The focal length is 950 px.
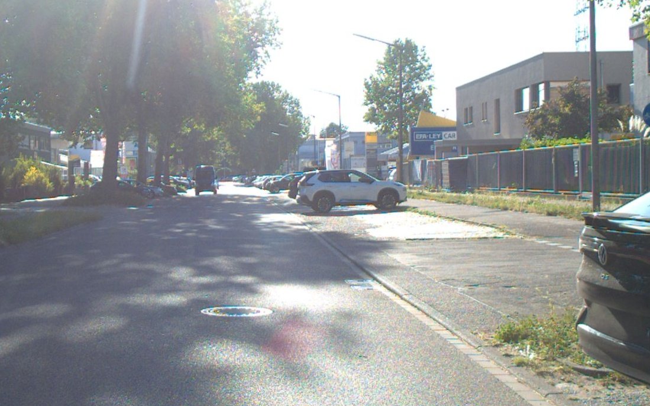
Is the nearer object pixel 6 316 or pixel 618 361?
pixel 618 361

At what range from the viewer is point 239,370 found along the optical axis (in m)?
7.82

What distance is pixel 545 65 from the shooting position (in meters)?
56.4

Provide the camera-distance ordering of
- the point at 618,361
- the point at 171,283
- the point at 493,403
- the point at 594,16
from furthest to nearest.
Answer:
the point at 594,16 > the point at 171,283 > the point at 493,403 > the point at 618,361

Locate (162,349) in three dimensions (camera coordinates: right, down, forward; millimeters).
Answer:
(-1485, 1275, 8672)

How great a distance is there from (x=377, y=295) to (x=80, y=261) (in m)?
7.61

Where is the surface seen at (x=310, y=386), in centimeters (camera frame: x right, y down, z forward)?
(-11, 131, 723)

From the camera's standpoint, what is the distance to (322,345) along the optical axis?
30.2 feet

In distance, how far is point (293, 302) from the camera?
478 inches

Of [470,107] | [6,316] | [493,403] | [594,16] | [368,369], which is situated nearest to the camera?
[493,403]

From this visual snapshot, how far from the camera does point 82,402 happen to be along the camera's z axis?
21.7 feet

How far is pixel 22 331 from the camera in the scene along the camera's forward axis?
32.8ft

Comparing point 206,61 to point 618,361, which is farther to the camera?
point 206,61

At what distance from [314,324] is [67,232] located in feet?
64.5

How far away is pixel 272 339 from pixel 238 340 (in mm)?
337

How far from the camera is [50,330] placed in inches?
386

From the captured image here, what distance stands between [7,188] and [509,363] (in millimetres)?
57920

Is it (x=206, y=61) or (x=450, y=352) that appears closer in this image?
(x=450, y=352)

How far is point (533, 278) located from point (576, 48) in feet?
147

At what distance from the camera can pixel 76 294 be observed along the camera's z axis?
13156mm

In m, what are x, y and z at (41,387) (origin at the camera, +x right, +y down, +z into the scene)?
(-2.12, 1.32, 7.06)

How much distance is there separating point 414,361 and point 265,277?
715cm

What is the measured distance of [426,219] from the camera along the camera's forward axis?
29.8 meters
